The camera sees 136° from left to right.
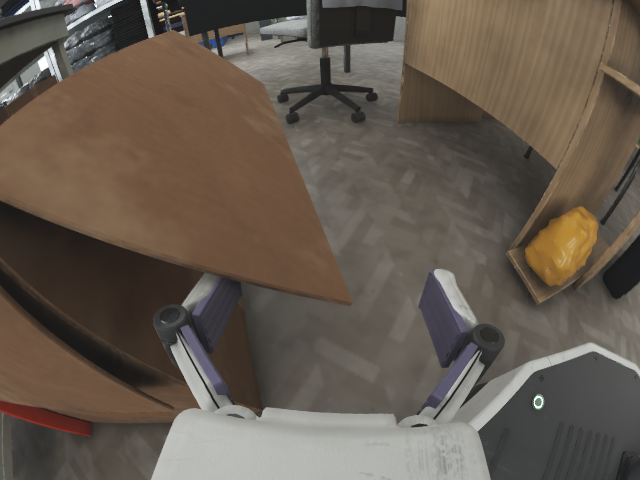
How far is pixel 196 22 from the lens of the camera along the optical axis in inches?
46.44

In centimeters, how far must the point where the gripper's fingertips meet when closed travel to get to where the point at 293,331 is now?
45.9

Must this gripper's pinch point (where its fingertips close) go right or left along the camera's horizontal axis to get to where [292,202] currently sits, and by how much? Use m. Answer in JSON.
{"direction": "left", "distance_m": 0.027}

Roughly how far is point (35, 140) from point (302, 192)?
0.654 feet

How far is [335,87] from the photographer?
1.218 m

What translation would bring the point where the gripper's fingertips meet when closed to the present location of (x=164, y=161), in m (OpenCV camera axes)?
(-0.090, -0.064, -0.010)

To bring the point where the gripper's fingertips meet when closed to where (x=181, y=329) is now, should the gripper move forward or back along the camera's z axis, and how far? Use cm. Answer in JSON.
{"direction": "back", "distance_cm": 5.0}

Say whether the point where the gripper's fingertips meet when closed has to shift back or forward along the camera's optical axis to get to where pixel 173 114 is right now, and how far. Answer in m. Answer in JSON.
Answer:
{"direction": "forward", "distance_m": 0.025}

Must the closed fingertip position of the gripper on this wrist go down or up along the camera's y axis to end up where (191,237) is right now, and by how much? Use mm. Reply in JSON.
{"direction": "up", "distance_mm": 23}

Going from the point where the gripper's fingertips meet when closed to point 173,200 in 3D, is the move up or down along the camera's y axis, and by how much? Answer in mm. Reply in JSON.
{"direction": "up", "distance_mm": 40}

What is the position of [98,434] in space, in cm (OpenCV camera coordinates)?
(-52.7, 46.3, 36.0)

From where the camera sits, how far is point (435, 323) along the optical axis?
0.111m

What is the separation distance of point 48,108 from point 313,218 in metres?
0.198

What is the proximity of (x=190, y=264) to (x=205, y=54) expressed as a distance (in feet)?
1.375

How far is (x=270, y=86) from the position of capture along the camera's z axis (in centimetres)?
160.1

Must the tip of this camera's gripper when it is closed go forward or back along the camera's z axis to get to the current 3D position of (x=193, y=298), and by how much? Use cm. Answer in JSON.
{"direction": "back", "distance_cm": 3.6}

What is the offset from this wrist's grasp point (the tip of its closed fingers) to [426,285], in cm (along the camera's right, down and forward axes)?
(4.8, 0.1, -0.7)

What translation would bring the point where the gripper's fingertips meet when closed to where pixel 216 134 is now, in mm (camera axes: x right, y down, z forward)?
(-87, -104, 53)

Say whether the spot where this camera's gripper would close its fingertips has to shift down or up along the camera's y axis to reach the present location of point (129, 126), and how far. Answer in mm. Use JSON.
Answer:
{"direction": "up", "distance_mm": 87}

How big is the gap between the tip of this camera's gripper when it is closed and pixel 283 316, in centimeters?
47.5
